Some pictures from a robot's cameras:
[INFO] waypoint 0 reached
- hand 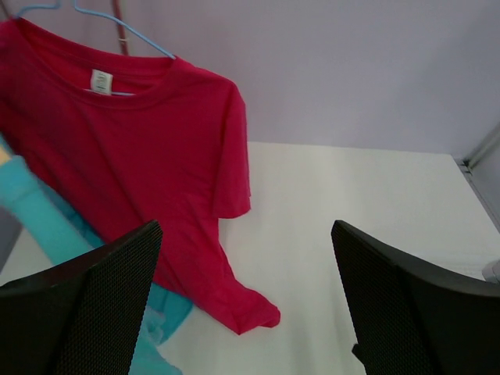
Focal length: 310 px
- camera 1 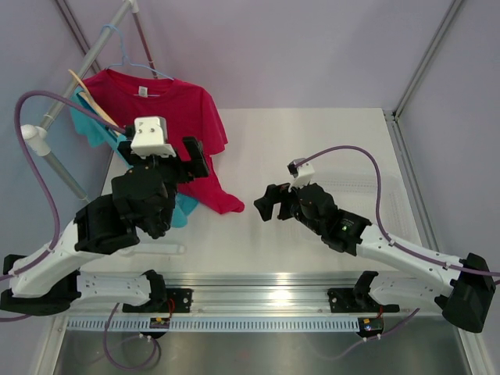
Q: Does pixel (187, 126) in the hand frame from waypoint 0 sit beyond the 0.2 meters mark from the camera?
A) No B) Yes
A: B
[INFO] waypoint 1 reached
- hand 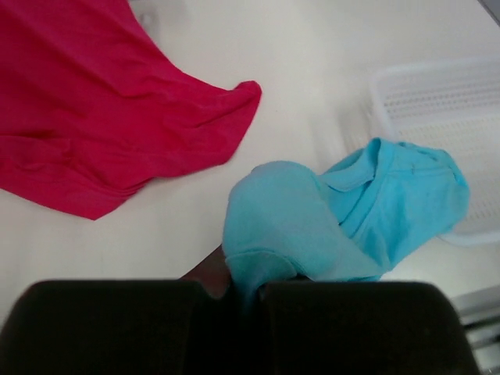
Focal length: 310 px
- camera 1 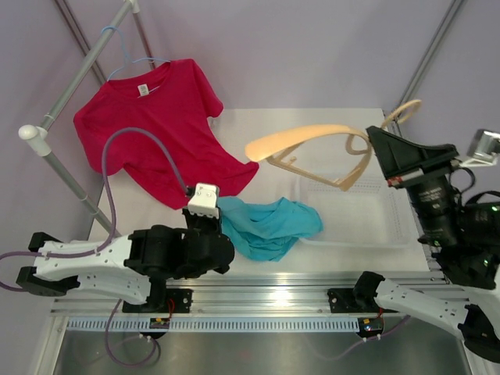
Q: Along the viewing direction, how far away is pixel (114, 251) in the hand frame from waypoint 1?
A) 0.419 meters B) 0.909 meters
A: A
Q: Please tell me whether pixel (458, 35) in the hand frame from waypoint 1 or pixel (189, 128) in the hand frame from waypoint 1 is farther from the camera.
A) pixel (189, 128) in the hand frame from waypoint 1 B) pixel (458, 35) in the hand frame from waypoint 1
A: B
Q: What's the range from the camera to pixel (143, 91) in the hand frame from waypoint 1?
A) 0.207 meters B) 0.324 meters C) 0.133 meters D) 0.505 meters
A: D
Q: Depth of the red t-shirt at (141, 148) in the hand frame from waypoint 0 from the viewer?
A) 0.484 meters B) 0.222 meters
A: A
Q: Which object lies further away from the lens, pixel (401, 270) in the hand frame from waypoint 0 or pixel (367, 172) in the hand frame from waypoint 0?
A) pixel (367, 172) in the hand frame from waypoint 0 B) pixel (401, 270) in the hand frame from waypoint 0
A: A
